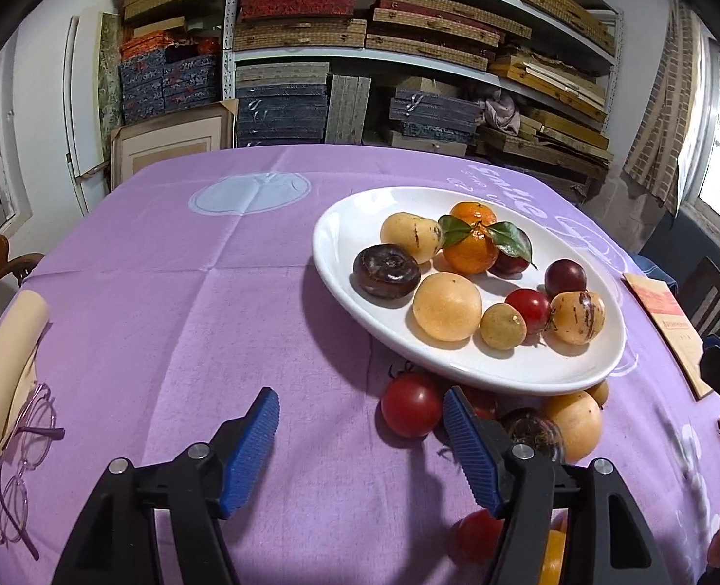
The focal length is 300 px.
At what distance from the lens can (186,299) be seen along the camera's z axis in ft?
0.664

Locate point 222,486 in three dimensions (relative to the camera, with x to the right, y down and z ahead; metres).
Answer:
(-0.036, 0.049, 0.059)

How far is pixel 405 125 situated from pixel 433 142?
15.1 cm

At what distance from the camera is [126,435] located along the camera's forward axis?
0.380 feet

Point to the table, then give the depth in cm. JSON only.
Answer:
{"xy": [175, 298], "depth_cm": 20.2}

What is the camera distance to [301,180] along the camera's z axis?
404 mm

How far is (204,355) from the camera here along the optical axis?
0.166 m

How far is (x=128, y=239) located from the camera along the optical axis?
0.268m

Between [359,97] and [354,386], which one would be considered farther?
[359,97]

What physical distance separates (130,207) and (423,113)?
1.207 m

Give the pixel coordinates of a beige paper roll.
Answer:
(7,346)

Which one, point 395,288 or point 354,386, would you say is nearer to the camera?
point 354,386

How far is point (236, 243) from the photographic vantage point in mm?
265

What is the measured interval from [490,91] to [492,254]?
1416 mm

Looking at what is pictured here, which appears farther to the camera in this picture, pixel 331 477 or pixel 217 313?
pixel 217 313

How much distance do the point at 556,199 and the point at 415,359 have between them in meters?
0.624

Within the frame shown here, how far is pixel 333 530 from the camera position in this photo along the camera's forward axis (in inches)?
3.93

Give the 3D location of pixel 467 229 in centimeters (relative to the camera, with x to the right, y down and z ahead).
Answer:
(8.0, -4.8, 21.1)

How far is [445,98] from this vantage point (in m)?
1.101
